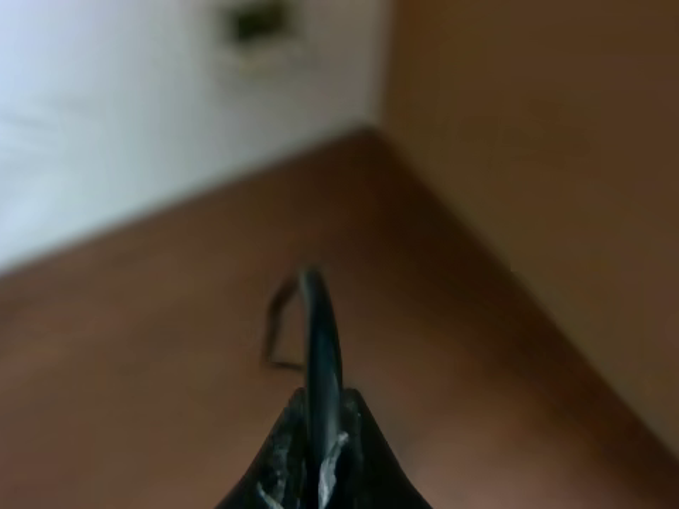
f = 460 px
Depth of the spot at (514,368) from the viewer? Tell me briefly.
Close to 20.5 in.
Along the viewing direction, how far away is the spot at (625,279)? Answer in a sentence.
It's about 18.1 in away.
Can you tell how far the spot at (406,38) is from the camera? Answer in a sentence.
Its depth is about 22.6 in.
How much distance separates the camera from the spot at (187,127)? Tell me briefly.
Close to 21.4 in.
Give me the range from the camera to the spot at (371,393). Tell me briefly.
19.5 in, roughly.
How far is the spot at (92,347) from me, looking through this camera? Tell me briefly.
Estimated at 19.5 in.
